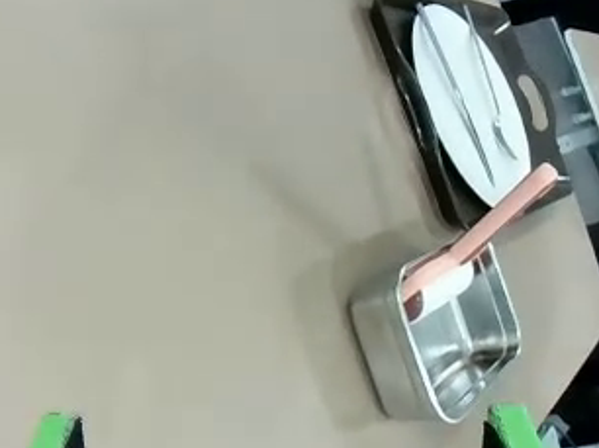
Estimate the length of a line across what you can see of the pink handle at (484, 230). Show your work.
True span ~ 15.2 cm
Edges: (402, 299), (557, 170)
Apparent span = sqrt((557 - 402)**2 + (299 - 170)**2) = 202 px
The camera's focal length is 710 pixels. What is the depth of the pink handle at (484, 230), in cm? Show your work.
Depth = focal length * true span / apparent span = 710 * 15.2 / 202 = 53.4 cm
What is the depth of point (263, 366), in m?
0.463
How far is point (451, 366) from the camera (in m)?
0.626
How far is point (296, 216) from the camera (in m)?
0.530
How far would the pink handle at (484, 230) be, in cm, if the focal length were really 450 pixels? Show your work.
Depth = focal length * true span / apparent span = 450 * 15.2 / 202 = 33.9 cm
